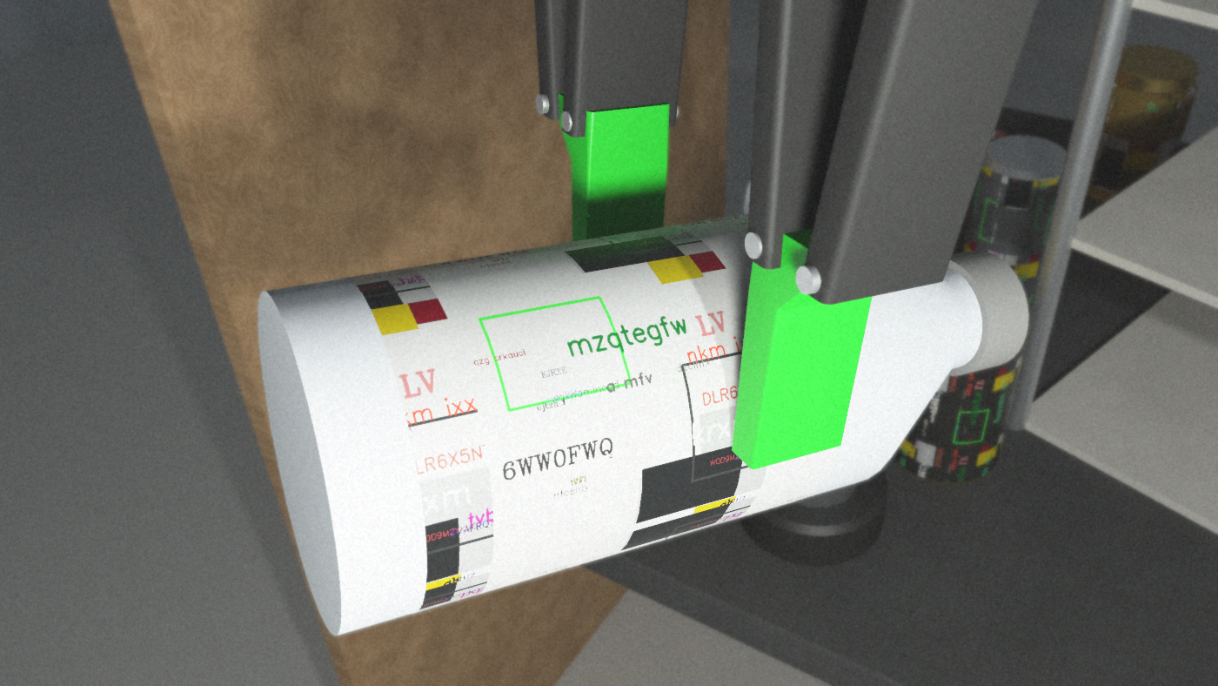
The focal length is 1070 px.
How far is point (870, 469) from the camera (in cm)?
23.4
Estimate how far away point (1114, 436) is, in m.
0.720
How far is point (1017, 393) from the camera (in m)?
0.721
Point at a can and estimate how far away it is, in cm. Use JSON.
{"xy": [1015, 204], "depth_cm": 79.1}
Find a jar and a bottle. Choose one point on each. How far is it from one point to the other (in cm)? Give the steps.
Jar: pixel (1142, 117), depth ~ 90.3 cm
Bottle: pixel (565, 406), depth ~ 19.0 cm
Gap across the image ~ 50.2 cm
Depth gap = 90.3 - 19.0 = 71.3 cm
Total distance = sqrt(gap across the image**2 + depth gap**2) = sqrt(50.2**2 + 71.3**2) = 87.2 cm
